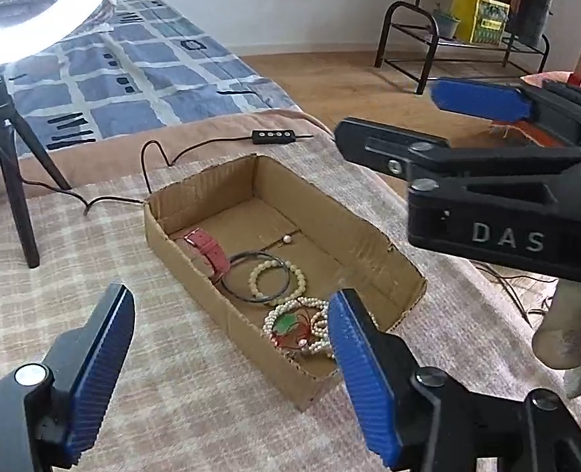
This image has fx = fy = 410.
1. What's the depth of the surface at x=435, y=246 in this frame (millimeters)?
116 millimeters
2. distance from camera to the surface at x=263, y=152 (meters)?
0.605 meters
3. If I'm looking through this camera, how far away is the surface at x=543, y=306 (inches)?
37.0 inches
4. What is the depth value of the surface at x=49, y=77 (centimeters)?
73.5 centimeters
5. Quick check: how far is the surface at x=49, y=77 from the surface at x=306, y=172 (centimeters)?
61.1 centimeters
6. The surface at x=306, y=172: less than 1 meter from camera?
Yes
